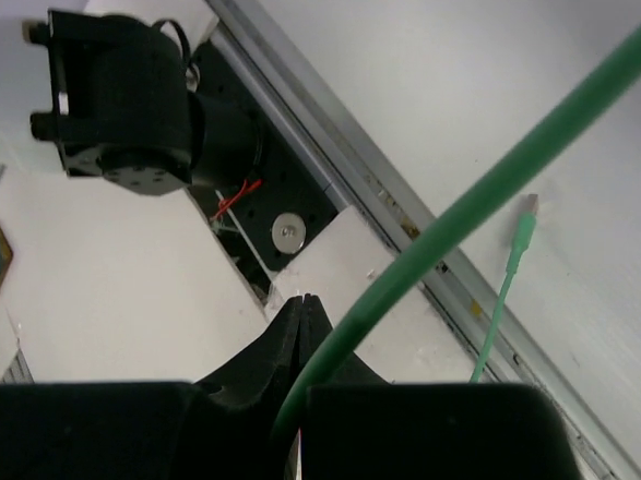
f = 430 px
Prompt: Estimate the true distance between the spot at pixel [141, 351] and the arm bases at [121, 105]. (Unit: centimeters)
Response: 28.1

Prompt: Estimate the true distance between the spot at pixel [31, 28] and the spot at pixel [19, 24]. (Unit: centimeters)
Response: 0.5

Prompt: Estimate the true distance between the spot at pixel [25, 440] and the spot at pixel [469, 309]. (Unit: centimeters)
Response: 24.3

